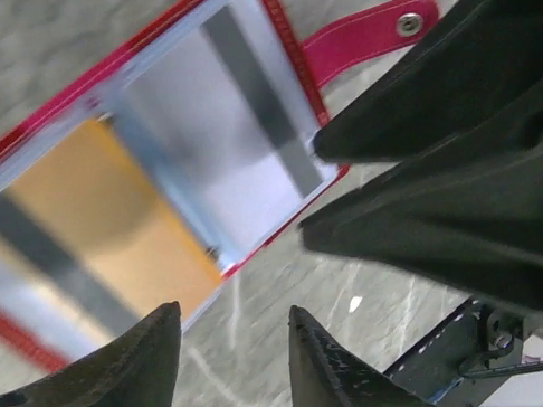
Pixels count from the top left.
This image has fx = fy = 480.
Question: In a straight line, how far is the red card holder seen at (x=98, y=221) from the fingertips in cm? Digits only.
Answer: 5.9

